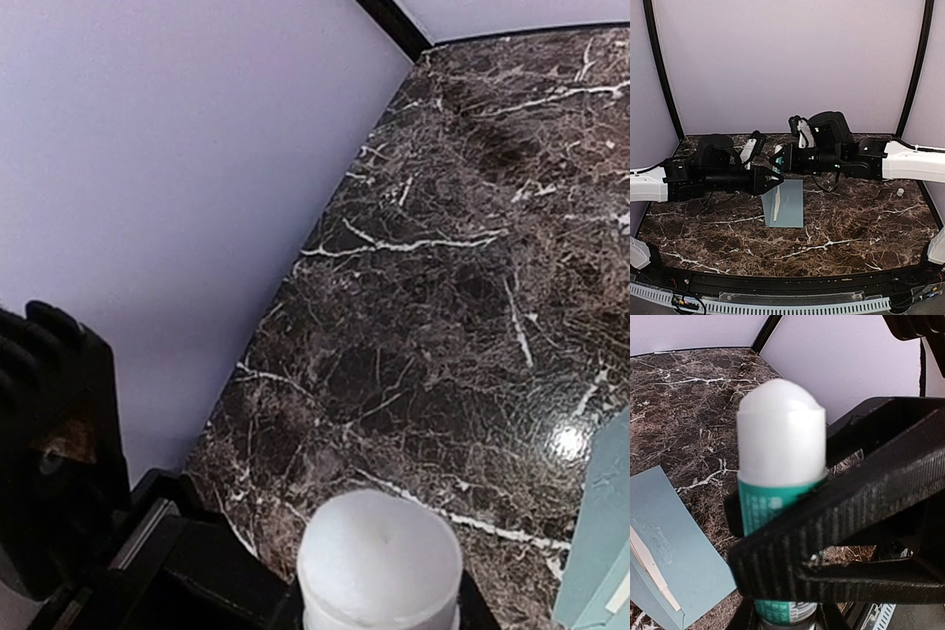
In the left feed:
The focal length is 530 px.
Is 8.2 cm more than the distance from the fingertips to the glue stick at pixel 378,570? Yes.
